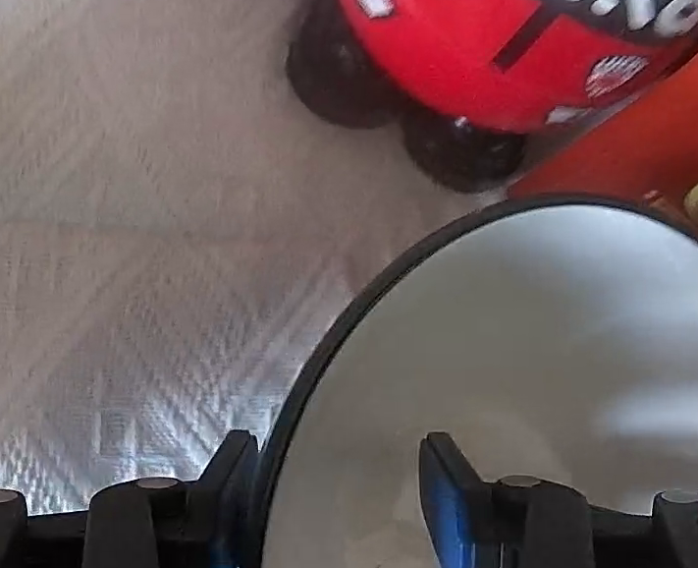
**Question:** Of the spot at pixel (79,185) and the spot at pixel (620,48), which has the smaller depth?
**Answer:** The spot at pixel (620,48) is in front.

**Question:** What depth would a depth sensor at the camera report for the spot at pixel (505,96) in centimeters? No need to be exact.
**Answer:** Close to 18cm.

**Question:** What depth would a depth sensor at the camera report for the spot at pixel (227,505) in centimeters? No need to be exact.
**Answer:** Somewhere near 11cm.

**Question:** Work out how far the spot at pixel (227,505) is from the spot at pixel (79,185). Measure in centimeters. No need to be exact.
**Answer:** Estimated: 12cm.

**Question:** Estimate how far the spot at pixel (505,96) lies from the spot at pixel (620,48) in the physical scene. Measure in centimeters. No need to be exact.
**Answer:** About 3cm.

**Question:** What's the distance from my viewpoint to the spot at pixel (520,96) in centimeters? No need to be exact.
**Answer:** I'd estimate 17cm.

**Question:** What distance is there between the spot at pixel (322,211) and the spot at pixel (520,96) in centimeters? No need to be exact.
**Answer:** That's roughly 8cm.

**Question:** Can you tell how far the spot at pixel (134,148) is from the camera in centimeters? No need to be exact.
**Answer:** Maybe 20cm.

